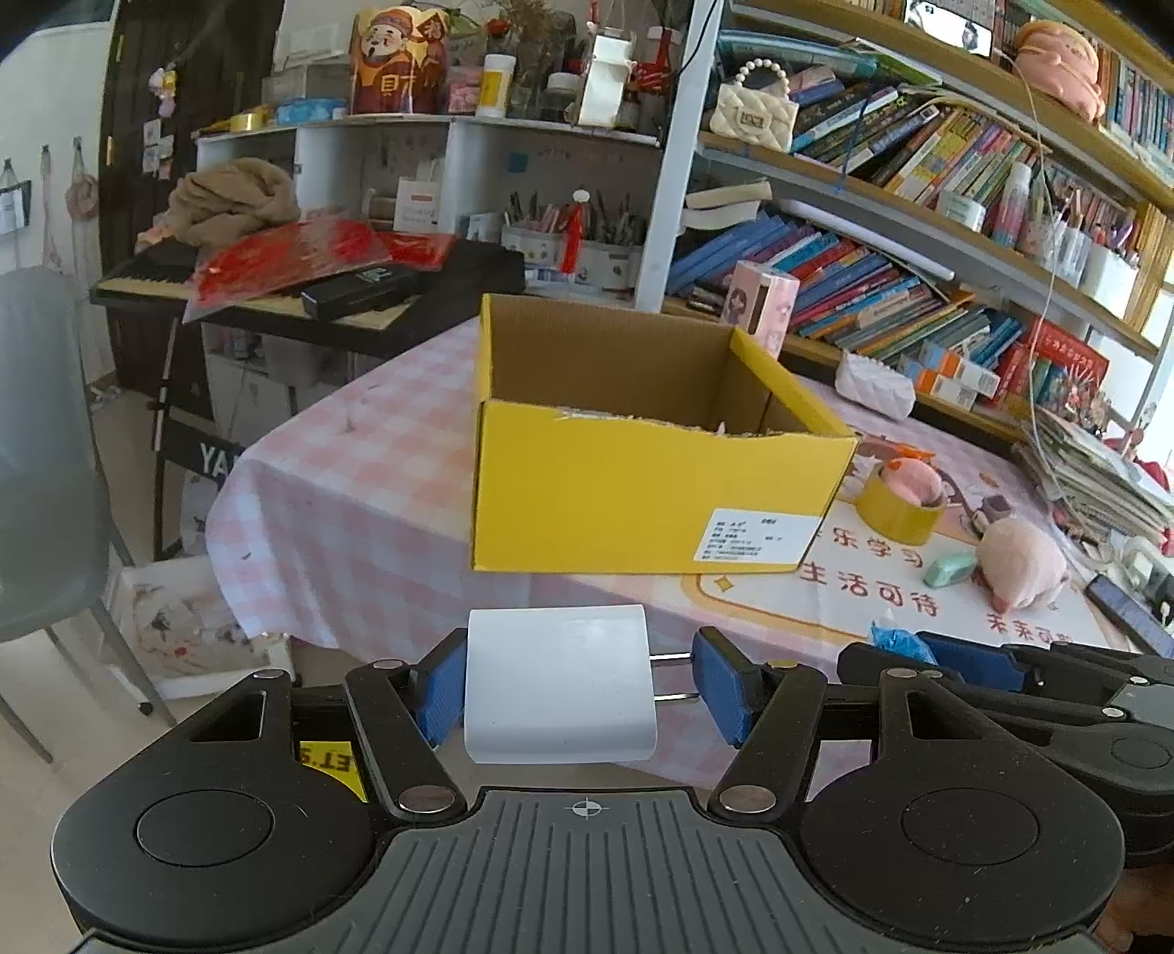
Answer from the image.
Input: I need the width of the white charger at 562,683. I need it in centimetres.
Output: 4.4 cm
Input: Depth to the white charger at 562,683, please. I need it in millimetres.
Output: 124 mm
